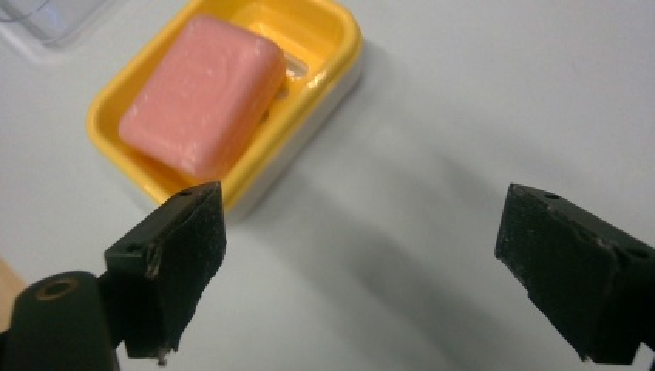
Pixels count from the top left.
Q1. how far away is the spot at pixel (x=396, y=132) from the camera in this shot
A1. roughly 7.2 inches

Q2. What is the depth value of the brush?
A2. This image doesn't seem to have a brush in it.

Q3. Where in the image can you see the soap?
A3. (x=201, y=93)

